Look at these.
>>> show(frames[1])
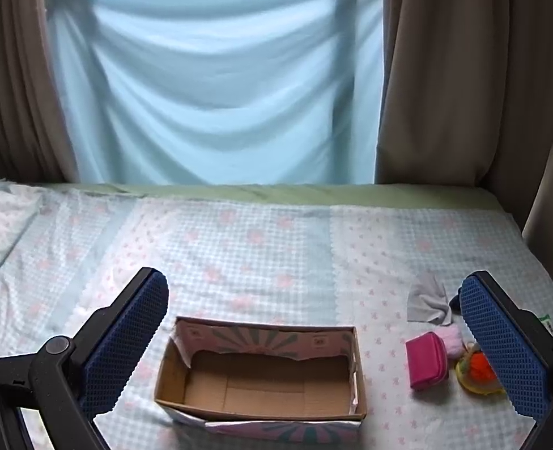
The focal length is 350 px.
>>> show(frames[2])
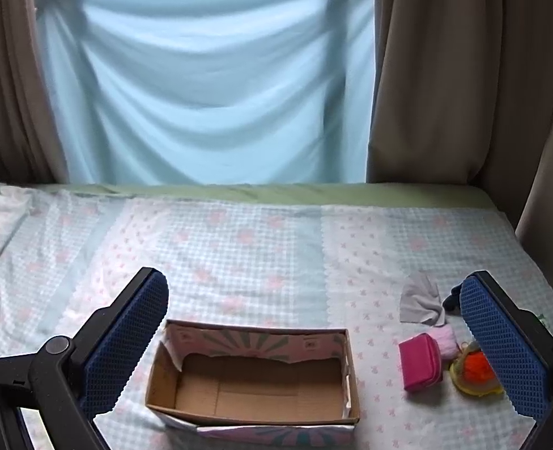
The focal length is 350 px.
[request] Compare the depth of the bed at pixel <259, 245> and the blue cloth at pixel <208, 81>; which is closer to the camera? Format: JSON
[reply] {"estimate": "bed"}
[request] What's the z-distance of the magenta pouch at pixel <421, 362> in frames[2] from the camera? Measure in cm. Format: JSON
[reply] {"estimate_cm": 53.8}
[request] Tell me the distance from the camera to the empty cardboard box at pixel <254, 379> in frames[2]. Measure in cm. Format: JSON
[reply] {"estimate_cm": 59.1}
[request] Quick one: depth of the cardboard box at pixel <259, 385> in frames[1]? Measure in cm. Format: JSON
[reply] {"estimate_cm": 58.8}
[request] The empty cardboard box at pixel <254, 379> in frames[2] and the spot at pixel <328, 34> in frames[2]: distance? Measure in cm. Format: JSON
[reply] {"estimate_cm": 96.8}
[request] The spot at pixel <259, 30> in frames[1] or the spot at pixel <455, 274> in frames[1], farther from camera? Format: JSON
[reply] {"estimate": "spot at pixel <259, 30> in frames[1]"}
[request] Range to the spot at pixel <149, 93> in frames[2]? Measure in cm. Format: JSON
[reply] {"estimate_cm": 112.3}
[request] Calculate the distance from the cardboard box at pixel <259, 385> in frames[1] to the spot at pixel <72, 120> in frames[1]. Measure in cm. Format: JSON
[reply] {"estimate_cm": 123.2}
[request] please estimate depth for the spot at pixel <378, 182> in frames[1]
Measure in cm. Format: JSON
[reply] {"estimate_cm": 109.4}
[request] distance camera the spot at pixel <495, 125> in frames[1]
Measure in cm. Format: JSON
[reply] {"estimate_cm": 84.8}
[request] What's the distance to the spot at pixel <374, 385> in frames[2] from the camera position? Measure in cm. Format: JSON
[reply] {"estimate_cm": 56.4}
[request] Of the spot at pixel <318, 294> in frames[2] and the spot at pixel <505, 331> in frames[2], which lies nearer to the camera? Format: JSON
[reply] {"estimate": "spot at pixel <505, 331> in frames[2]"}
